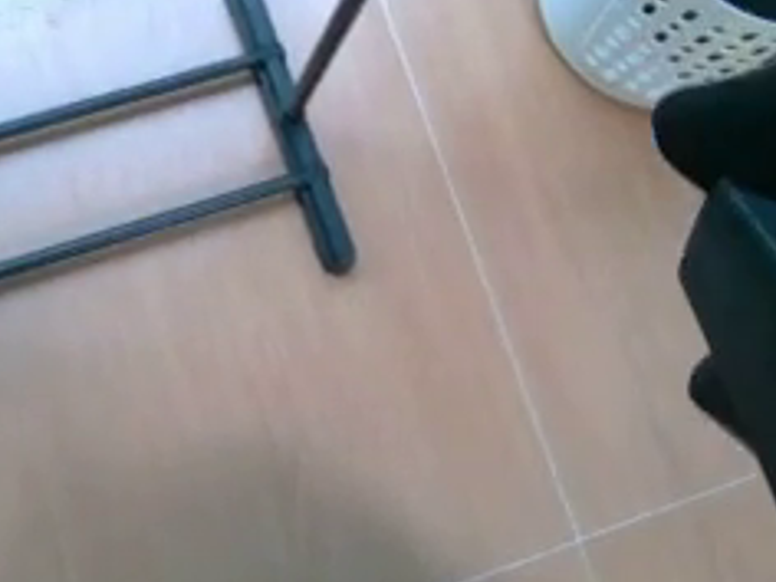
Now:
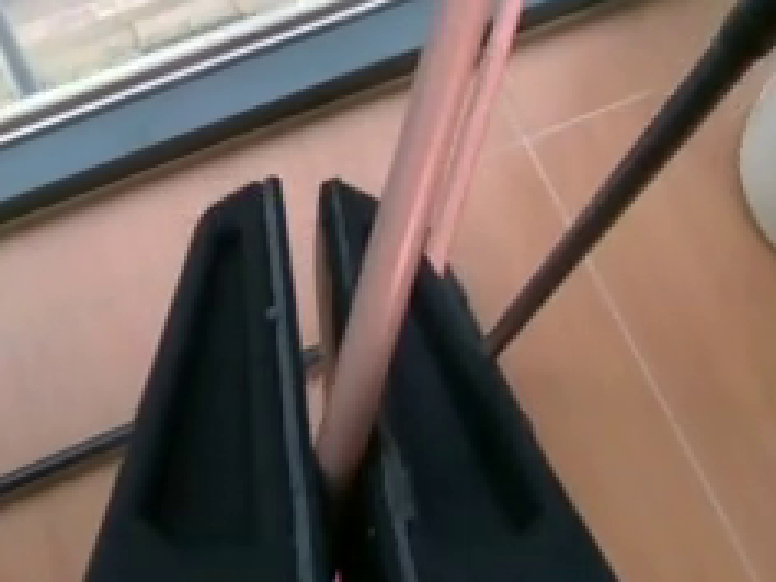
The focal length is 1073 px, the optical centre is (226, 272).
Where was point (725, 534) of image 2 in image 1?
[480, 283]
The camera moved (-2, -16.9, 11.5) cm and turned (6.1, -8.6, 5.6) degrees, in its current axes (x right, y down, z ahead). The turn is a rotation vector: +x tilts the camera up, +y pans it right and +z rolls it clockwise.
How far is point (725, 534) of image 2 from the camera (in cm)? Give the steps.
Same point in image 1: (480, 283)
Lens distortion: small
Corrected for the turn = (480, 283) rotated by (-6.1, 8.6, -5.6) degrees = (665, 367)
Shift in y = 367 − 534 = -167 px
Pixels from centre = 367 − 272 = 95 px
Depth = (focal length × move down − pixels from centre × move ahead) ÷ shift = (1073 × (-16.9) − 95 × 11.5) ÷ (-167) = (-18133.7 − 1092.5) ÷ (-167) = -19226.2 ÷ (-167) = 115.1 cm
